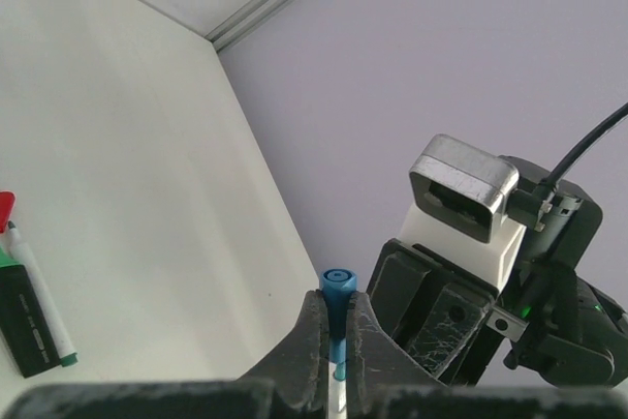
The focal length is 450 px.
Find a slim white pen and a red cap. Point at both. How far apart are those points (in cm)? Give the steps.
Slim white pen: at (19, 248), depth ≈ 30.7 cm
Red cap: at (3, 199), depth ≈ 31.2 cm
Difference in the image plane ≈ 3.8 cm
Depth difference = 31.2 - 30.7 = 0.5 cm
Distance = √(difference in the image plane² + depth difference²) = √(3.8² + 0.5²) = 3.8 cm
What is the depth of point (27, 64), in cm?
39.3
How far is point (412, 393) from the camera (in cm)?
3.4
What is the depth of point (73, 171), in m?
0.389
